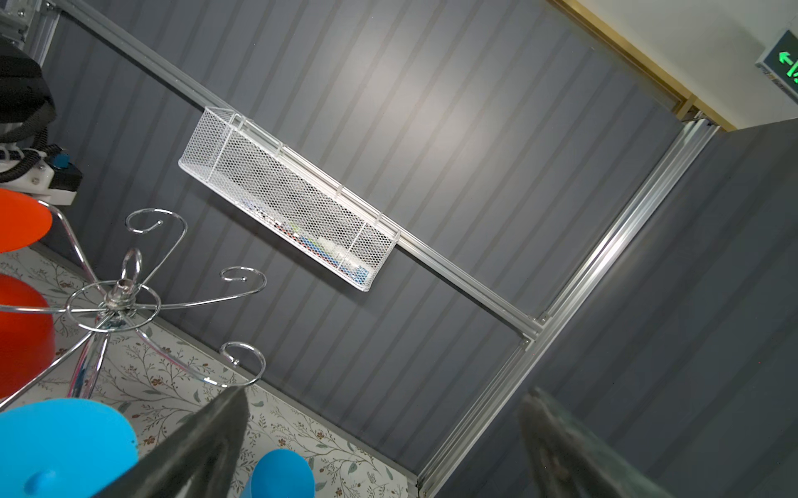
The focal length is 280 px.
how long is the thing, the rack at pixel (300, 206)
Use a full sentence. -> Judging from the image, the rack at pixel (300, 206) is about 0.384 m long.
